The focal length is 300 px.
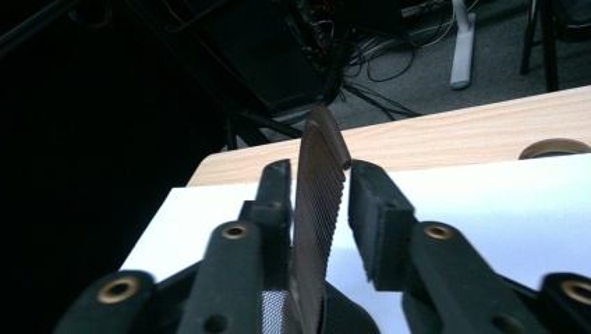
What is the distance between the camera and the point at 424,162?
32.2 centimetres

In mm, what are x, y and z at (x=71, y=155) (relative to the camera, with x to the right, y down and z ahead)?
(-808, -41, 1089)

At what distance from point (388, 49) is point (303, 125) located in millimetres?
649

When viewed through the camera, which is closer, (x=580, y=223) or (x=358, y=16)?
(x=580, y=223)

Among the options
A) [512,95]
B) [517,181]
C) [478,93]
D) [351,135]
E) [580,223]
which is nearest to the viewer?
[580,223]

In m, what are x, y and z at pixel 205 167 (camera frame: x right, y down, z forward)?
(-0.173, 0.003, 0.588)

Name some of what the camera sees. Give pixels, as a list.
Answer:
- dark comb [317,195]

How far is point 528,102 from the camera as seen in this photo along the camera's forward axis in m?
0.299

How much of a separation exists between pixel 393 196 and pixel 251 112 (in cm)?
153.7

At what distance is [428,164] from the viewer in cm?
31.6

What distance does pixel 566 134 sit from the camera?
0.856 ft

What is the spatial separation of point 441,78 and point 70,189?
1536 millimetres

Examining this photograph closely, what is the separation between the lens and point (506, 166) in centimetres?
24.7

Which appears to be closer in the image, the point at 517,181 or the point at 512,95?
the point at 517,181

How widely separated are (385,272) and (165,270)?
40.6 centimetres

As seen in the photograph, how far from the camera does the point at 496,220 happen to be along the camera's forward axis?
8.91 inches

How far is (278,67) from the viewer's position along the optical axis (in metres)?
1.537

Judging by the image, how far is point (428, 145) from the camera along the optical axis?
332 mm
